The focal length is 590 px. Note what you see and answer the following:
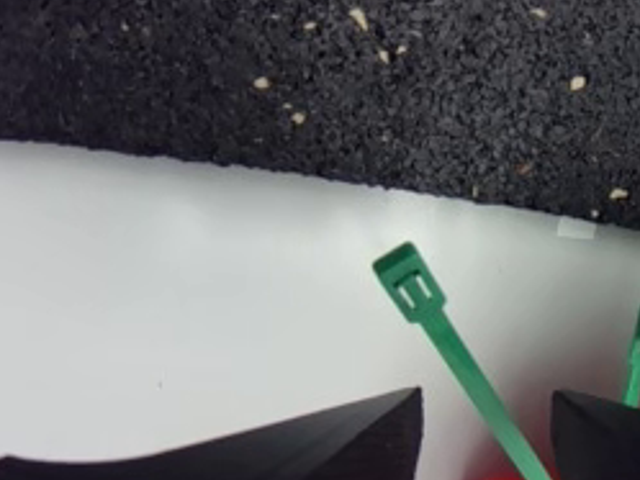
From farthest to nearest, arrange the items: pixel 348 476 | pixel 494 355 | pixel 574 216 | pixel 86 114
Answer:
pixel 494 355
pixel 574 216
pixel 86 114
pixel 348 476

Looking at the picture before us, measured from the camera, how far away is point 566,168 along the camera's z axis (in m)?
0.157

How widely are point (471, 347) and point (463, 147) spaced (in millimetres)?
68

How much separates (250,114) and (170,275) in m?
0.050

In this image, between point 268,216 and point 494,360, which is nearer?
point 268,216

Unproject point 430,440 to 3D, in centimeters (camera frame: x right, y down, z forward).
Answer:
(3.6, 7.0, 19.4)

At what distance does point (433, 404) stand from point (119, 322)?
105mm

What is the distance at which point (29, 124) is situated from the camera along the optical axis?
139 millimetres

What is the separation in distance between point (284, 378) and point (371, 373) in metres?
0.028

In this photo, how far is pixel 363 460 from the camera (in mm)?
77

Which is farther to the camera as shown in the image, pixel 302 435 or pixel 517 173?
pixel 517 173

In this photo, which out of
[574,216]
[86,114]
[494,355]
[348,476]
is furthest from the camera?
[494,355]

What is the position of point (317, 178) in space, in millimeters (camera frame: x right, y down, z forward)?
(-1, -16, 157)

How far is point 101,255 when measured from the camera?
0.157m

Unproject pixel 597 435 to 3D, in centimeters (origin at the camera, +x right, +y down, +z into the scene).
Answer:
(3.5, 2.6, 6.7)

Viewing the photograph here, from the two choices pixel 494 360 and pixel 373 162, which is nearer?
pixel 373 162

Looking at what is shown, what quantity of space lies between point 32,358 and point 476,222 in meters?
0.143

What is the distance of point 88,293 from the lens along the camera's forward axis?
0.525 ft

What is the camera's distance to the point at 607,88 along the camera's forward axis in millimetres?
150

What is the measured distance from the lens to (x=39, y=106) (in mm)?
138

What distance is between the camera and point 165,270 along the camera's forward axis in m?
0.161

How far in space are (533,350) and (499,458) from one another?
48 mm

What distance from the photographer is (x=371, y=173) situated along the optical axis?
15.2 cm
